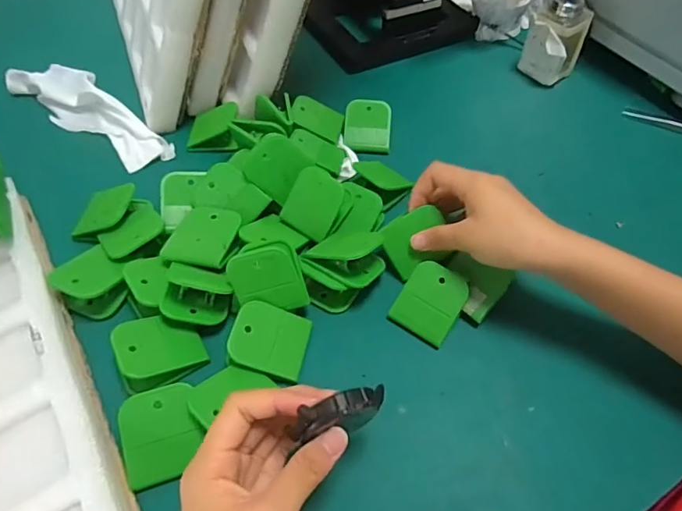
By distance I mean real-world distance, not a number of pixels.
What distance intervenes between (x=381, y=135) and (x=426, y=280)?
18.1 cm

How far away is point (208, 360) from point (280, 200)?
14.3 cm

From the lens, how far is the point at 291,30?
0.429 metres

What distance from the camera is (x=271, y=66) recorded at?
452mm

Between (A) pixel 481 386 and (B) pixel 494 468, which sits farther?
(A) pixel 481 386

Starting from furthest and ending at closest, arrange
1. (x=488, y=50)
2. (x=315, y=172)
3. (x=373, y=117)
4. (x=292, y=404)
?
(x=488, y=50) > (x=373, y=117) > (x=315, y=172) > (x=292, y=404)

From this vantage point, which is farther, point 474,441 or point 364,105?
point 364,105

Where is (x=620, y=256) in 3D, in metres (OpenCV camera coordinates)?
(0.186, 0.001, 0.293)

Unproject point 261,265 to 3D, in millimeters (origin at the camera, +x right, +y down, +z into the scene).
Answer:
(-55, 7, 352)

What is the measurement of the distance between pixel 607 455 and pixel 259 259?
28.1 centimetres

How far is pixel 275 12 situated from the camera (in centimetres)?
41.5

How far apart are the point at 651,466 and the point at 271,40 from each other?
458 mm

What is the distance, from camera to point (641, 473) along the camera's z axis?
0.308m

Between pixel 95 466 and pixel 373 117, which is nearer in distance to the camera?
pixel 95 466

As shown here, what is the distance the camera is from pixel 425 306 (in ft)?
1.194

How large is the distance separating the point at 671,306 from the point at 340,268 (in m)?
0.231

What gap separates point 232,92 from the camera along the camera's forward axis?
1.683ft

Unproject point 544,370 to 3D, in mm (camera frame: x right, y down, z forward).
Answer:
(154, 86, 344)

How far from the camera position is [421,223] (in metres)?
0.378

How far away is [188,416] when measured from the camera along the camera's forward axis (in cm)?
31.6

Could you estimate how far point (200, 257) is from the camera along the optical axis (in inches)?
14.91

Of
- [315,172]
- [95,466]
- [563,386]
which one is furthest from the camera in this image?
[315,172]

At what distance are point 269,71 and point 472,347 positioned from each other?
0.315 metres
